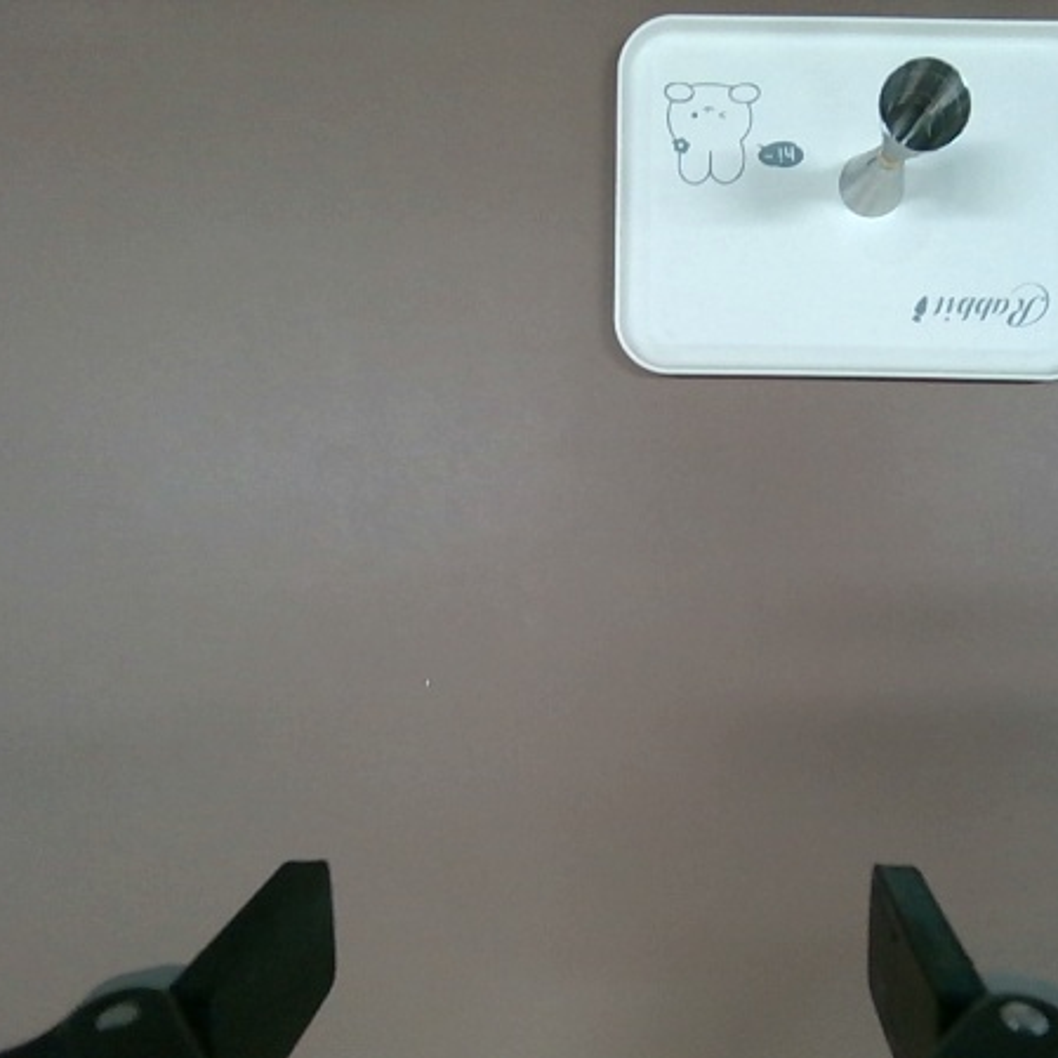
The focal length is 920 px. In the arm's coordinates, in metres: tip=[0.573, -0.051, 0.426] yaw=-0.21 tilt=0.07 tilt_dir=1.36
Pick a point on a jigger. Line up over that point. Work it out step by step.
Jigger: pixel (924, 95)
Spot straight below the gripper: (644, 659)
Error right in the picture: about 0.150 m
Error up in the picture: about 0.297 m
Picture right, in the arm's axes = (cos(yaw), sin(yaw)) = (cos(-0.21), sin(-0.21)) = (0.978, -0.208)
Picture up, in the arm's axes = (-sin(yaw), cos(yaw)) = (0.208, 0.978)
Move = error right * picture right + error up * picture up = 0.150 * (0.978, -0.208) + 0.297 * (0.208, 0.978) = (0.208, 0.259) m
New position = tip + move = (0.573, -0.051) + (0.208, 0.259) = (0.781, 0.208) m
Distance to move = sqrt(0.208^2 + 0.259^2) = 0.332 m
Lined up to begin with (within 0.02 m)? 0.332 >= 0.02, so no
